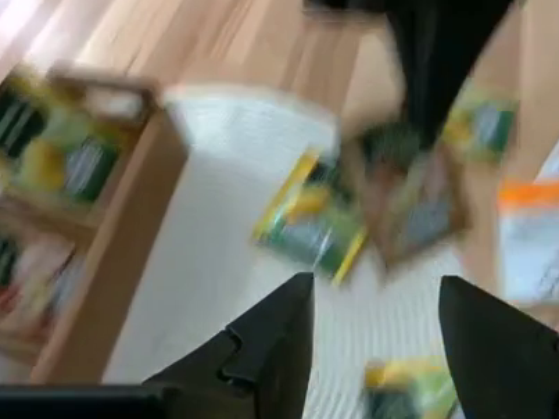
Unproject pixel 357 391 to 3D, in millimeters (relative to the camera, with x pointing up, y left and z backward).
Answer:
(-103, -44, -246)

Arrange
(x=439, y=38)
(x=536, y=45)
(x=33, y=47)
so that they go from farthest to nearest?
(x=33, y=47) > (x=536, y=45) > (x=439, y=38)

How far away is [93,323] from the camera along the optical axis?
0.253 meters

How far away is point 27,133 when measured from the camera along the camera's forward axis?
284mm

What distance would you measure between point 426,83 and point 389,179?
4.8cm

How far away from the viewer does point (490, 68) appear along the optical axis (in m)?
0.345

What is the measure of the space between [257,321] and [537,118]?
12.71 inches

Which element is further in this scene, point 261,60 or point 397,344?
point 261,60

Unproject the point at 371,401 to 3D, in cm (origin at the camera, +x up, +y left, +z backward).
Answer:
(-10.7, -5.1, -24.2)

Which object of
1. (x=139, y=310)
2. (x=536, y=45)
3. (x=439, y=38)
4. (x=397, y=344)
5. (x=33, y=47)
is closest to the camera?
(x=439, y=38)

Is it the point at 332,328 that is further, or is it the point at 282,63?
the point at 282,63

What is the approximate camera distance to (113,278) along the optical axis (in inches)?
10.43

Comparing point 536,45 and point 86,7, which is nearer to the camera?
point 536,45

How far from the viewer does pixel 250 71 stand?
0.370 meters

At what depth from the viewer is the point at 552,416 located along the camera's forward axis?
0.056 metres

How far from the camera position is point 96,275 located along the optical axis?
25.1 cm

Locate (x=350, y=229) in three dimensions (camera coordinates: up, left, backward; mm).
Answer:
(-13, -47, -291)

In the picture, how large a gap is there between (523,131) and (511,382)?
0.299 metres

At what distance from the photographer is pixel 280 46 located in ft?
1.247

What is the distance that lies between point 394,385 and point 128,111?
240mm

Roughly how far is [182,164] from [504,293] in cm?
22.8

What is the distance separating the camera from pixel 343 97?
1.138ft

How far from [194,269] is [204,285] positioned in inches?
0.50
